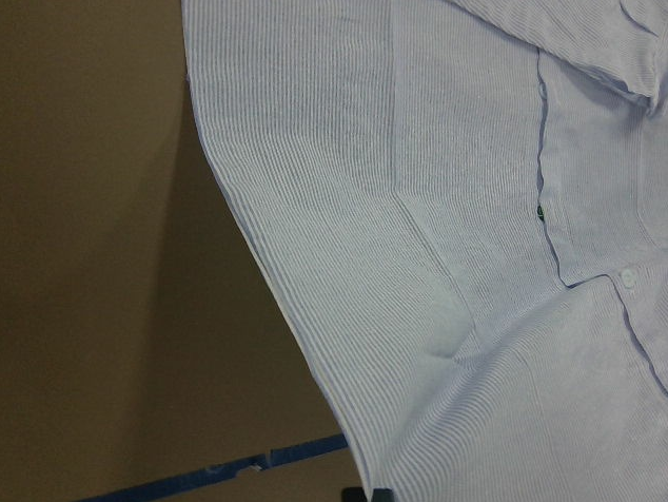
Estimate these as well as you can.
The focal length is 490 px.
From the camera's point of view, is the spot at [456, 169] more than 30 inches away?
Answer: No
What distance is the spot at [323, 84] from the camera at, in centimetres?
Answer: Roughly 29.3 centimetres
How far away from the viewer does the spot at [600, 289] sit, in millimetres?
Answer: Roughly 414 millimetres
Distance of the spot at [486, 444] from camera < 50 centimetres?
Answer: Yes
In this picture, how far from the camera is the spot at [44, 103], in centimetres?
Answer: Roughly 22.7 centimetres
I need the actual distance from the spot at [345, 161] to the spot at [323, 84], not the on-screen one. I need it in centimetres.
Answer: Roughly 4.7 centimetres
